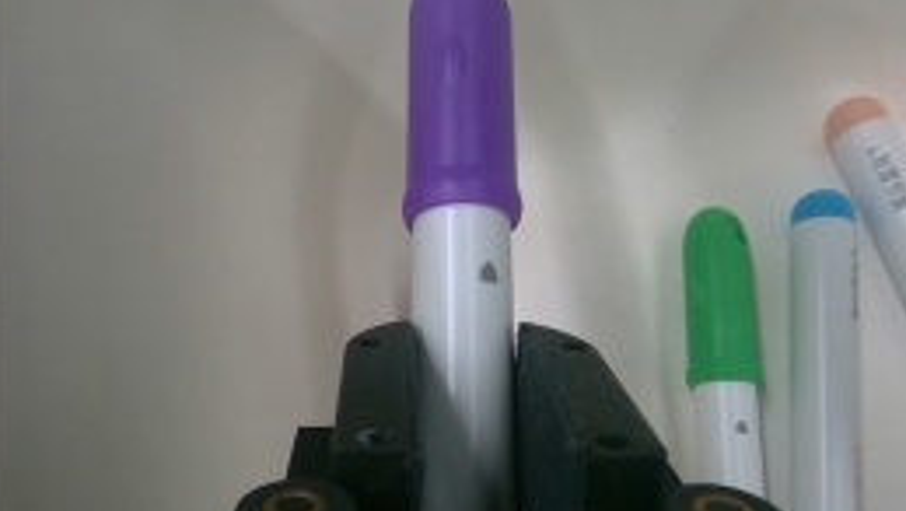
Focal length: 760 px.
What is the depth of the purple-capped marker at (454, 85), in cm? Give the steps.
Real size ≈ 1.5 cm
Edge pixels: (411, 84), (512, 88)
Apparent size = √((512 - 411)² + (88 - 84)²) = 101 px
Distance = focal length · real size / apparent size = 760 · 1.5 / 101 = 11.3 cm
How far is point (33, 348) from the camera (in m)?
0.080
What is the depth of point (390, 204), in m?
0.208
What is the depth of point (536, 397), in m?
0.088
